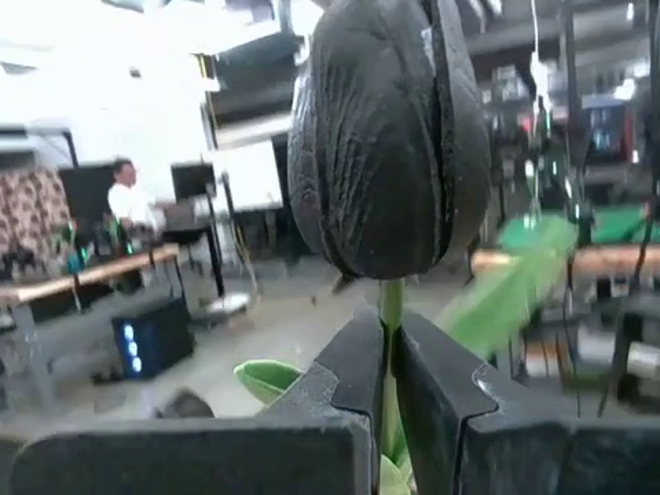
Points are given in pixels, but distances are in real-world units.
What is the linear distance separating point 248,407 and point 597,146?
255.3 centimetres

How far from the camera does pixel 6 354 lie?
3.01 meters

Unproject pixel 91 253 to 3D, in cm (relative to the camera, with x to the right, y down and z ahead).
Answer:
(-176.5, 4.7, 334.8)

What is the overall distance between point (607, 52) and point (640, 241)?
277.6 cm

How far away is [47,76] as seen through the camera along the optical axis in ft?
12.02

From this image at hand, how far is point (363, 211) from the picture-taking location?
3.22 inches

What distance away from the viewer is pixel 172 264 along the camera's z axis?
3.69m

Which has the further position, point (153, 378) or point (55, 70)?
point (55, 70)

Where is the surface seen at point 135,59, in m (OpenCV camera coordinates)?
(-1.810, -1.747, 4.206)

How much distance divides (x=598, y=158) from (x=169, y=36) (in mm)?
3581

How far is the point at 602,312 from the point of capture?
86.78 inches

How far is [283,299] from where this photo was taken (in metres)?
4.58

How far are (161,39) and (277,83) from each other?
4.167ft

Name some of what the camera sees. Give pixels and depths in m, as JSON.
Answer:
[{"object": "black tulip", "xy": [384, 138], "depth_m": 0.077}]

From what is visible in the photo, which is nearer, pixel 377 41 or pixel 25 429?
pixel 377 41

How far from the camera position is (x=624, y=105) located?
2.49 m

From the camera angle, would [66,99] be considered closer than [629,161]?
No

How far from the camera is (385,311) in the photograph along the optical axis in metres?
0.10
